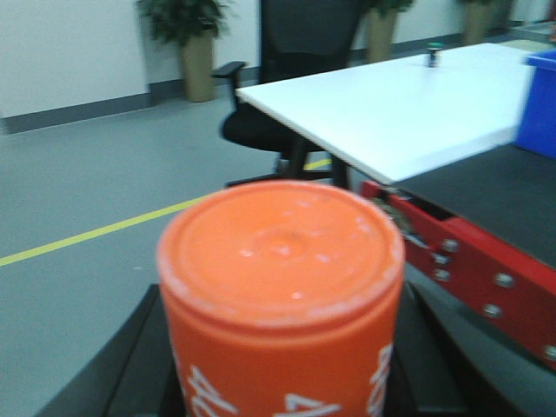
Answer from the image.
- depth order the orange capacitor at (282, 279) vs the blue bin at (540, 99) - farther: blue bin
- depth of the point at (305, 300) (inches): 3
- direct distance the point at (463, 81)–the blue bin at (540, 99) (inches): 23
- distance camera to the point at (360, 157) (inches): 35
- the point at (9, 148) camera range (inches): 124
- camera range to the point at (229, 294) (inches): 3
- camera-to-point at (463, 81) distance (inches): 53
